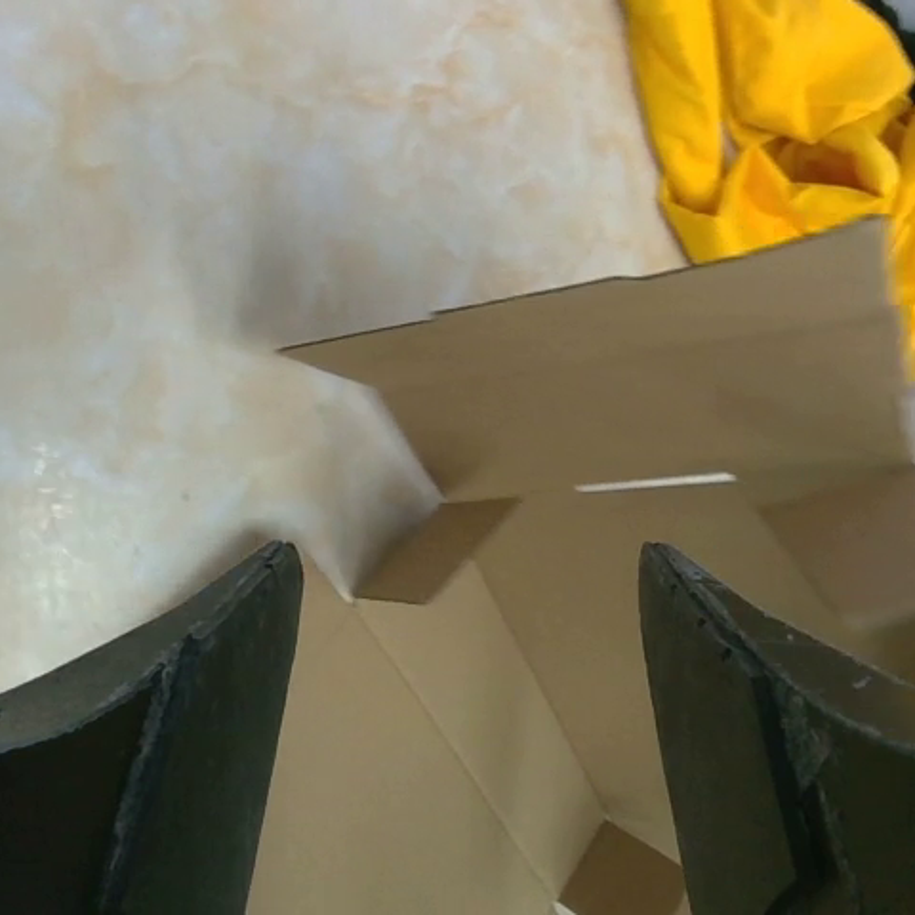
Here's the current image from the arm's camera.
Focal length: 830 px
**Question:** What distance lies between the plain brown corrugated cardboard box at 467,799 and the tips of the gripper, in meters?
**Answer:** 0.274

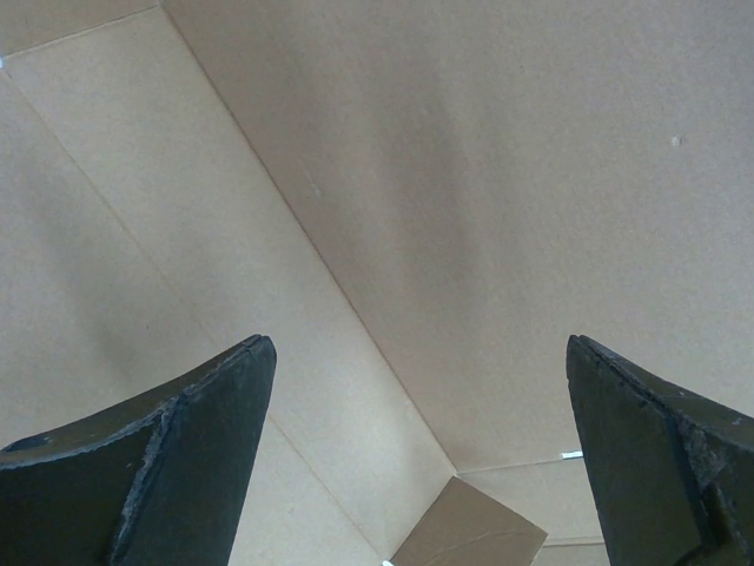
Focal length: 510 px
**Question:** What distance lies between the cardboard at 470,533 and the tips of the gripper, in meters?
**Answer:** 0.149

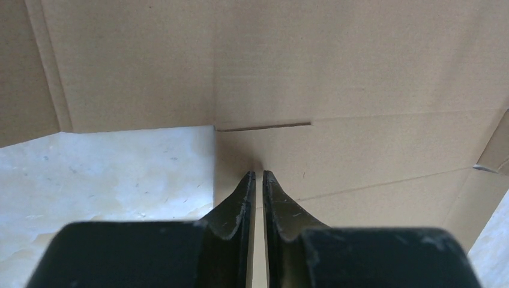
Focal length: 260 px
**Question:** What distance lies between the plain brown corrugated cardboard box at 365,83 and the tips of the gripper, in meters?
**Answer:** 0.085

